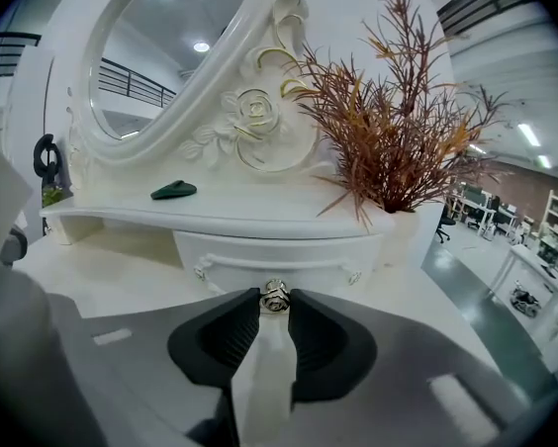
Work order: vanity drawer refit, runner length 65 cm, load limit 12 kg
Tell me the distance from the camera to point x=198, y=184. Reply in plain English.
It's roughly 21.4 cm from the lens.
Camera distance of the point at x=274, y=296? Reply in plain English.
About 10.5 cm from the camera.
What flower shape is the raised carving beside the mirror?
A rose
In terms of distance to the camera, which is greater: point x=180, y=130 or point x=189, y=224? Reply in plain English.
Point x=180, y=130 is the more distant one.
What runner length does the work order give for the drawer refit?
65 cm
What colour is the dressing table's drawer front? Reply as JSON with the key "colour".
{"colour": "white"}
Camera-to-dried plant at x=399, y=135 range? Reply in plain English.
Roughly 10.4 cm.
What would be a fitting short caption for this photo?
Gripper facing an ornate vanity drawer
